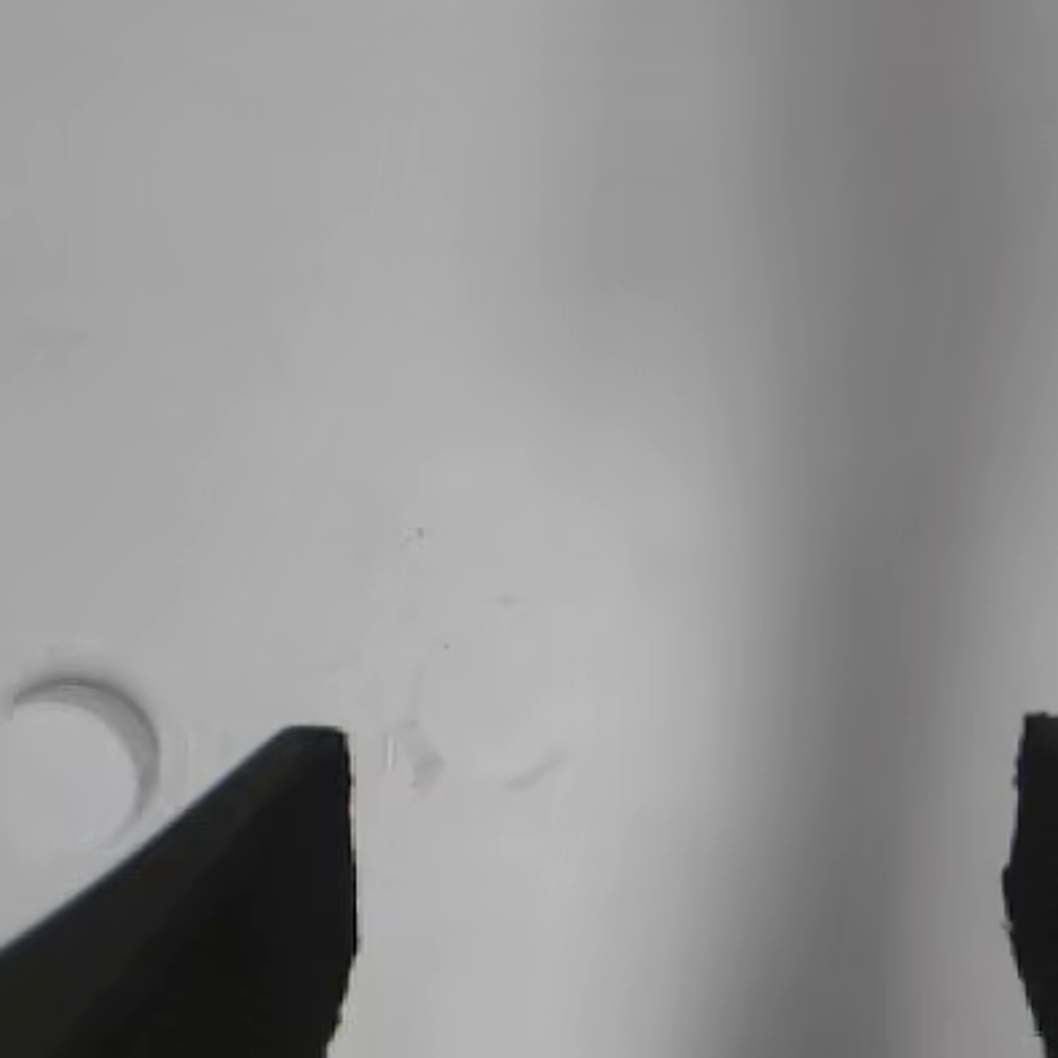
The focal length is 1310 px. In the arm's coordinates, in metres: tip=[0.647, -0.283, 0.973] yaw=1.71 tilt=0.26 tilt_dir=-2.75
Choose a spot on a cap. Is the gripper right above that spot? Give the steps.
Cap: at (84, 748)
Where the gripper would land: (729, 513)
Gap right in the image ~ -0.154 m
Gap up in the image ~ -0.057 m
Image right, in the arm's axes = (cos(yaw), sin(yaw)) = (cos(1.71), sin(1.71)) = (-0.139, 0.990)
Image up, in the arm's axes = (-sin(yaw), cos(yaw)) = (-0.990, -0.139)
Move = gap right * image right + gap up * image up = -0.154 * (-0.139, 0.990) + (-0.057) * (-0.990, -0.139) = (0.078, -0.145) m
Target = tip + move = (0.647, -0.283) + (0.078, -0.145) = (0.725, -0.428) m
Length of the move = sqrt(0.078**2 + (-0.145)**2) = 0.165 m
Lined up (within 0.02 m)? 0.165 >= 0.02, so no
